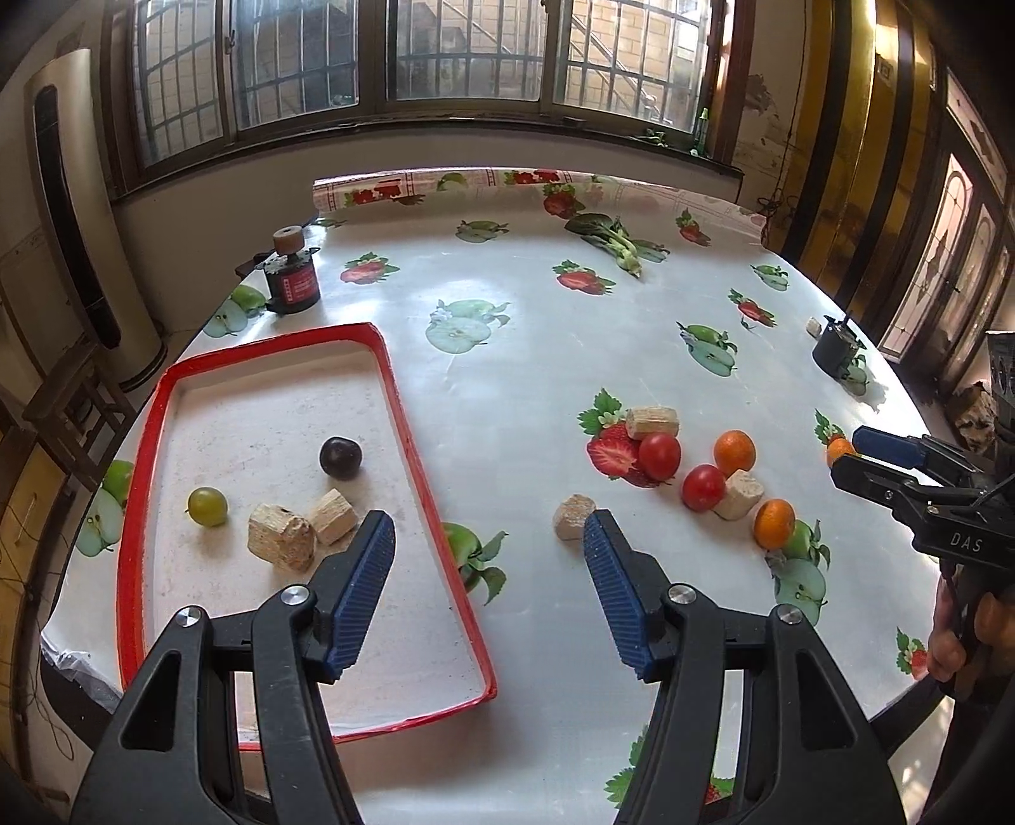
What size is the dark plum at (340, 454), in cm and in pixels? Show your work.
Real size: about 2.7 cm
Edge pixels: (335, 479), (345, 437)
Size in the image = sqrt((345 - 335)^2 + (479 - 437)^2) = 43 px
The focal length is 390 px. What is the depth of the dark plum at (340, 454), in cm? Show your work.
Distance from the camera = focal length * real size / size in the image = 390 * 2.7 / 43 = 24.5 cm
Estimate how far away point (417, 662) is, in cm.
17.2
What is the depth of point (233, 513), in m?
0.214
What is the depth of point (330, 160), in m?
1.114
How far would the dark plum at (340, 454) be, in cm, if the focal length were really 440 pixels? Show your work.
Distance from the camera = focal length * real size / size in the image = 440 * 2.7 / 43 = 27.6 cm
